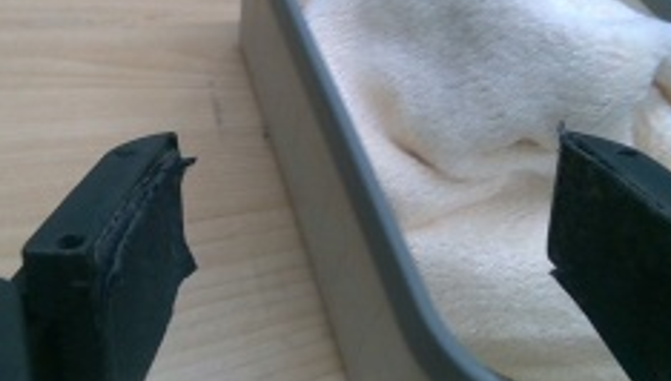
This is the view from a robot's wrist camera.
The camera is separated from the tub at (371, 213) by 18 cm.
In the comparison between the spot at (64, 15) and the spot at (144, 273), the closer to the camera is the spot at (144, 273).
The spot at (107, 267) has a depth from the camera of 7 cm.
The distance separating the tub at (371, 213) and the spot at (428, 150) is roughly 6 cm.
In this image, the depth of the spot at (428, 150) is roughly 23 cm.
Taking depth into account, the spot at (144, 273) and the spot at (388, 230) are 10 cm apart.
Measured from the camera, the spot at (635, 256) is 8 cm away.
Of the spot at (388, 230) and the spot at (98, 262), the lower depth value goes to the spot at (98, 262).
